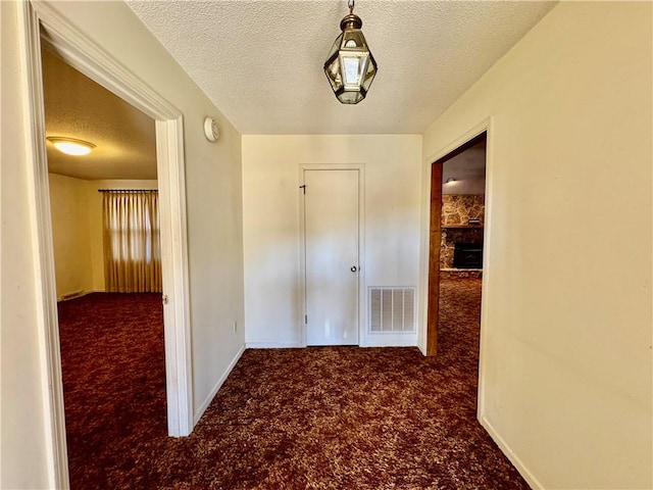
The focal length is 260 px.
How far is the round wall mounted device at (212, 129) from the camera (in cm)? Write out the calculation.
Endpoints: (208, 116), (213, 142)
Real size ~ 19.9 cm
Apparent size = sqrt((213 - 208)**2 + (142 - 116)**2) = 26 px
Distance = focal length * real size / apparent size = 260 * 19.9 / 26 = 199.0 cm
